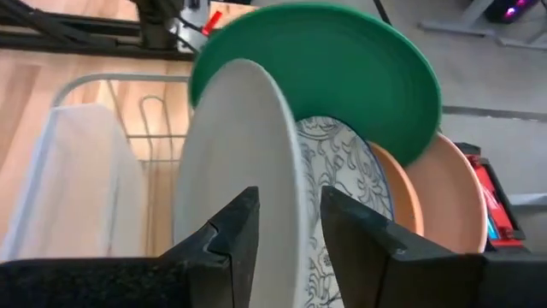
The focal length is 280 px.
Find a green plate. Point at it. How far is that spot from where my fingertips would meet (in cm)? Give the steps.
Where the fingertips would meet: pixel (299, 199), depth ≈ 10.9 cm
Green plate: pixel (352, 74), depth ≈ 25.0 cm
Forward = object depth - fingertip depth = 25.0 - 10.9 = 14.1 cm
Right of the fingertips ≈ 6.2 cm
Down from the fingertips ≈ -8.9 cm
Straight-line distance = √(forward² + right² + down²) = √(14.1² + 6.2² + (-8.9)²) = 17.8 cm
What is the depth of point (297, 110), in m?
0.288
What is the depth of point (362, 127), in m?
0.285
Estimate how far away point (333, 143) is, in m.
0.267
